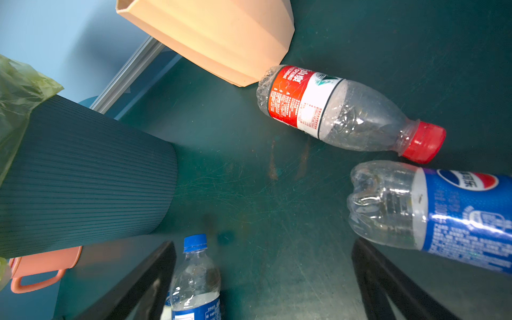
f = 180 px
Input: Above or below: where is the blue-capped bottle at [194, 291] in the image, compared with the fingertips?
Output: In the image, the blue-capped bottle at [194, 291] is below the fingertips.
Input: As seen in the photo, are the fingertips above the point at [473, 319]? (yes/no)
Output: Yes.
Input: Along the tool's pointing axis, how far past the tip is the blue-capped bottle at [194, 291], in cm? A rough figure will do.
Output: Close to 6 cm.
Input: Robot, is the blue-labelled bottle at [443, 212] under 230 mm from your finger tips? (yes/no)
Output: yes
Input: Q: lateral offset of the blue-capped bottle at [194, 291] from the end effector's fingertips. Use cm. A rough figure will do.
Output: Just about 7 cm left.
